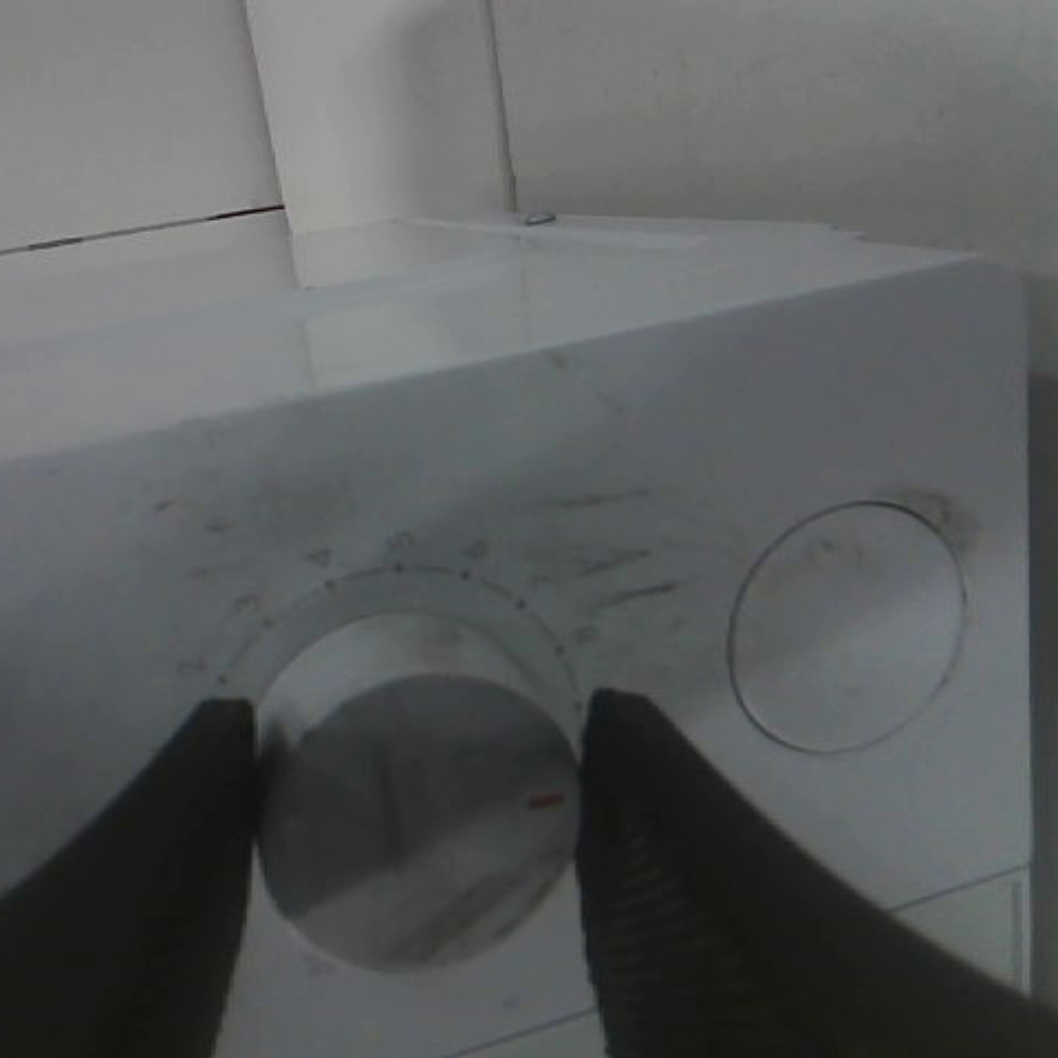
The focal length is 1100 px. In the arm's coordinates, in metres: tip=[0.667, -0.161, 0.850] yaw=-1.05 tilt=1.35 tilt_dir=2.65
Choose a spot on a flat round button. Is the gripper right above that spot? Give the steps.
Flat round button: at (845, 629)
Where the gripper would land: (414, 773)
Gap right in the picture: about -0.010 m, ignoring height (the point only appears right of the landing spot because of the viewpoint)
Gap up in the picture: about -0.014 m, ignoring height (the point only appears above the landing spot because of the viewpoint)
Picture right, in the arm's axes = (cos(yaw), sin(yaw)) = (cos(-1.05), sin(-1.05)) = (0.498, -0.867)
Picture up, in the arm's axes = (-sin(yaw), cos(yaw)) = (0.867, 0.498)
Move = gap right * picture right + gap up * picture up = -0.010 * (0.498, -0.867) + (-0.014) * (0.867, 0.498) = (-0.017, 0.002) m
New position = tip + move = (0.667, -0.161) + (-0.017, 0.002) = (0.650, -0.159) m
Length of the move = sqrt((-0.017)^2 + 0.002^2) = 0.017 m
Lined up (within 0.02 m)? 0.017 < 0.02, so yes
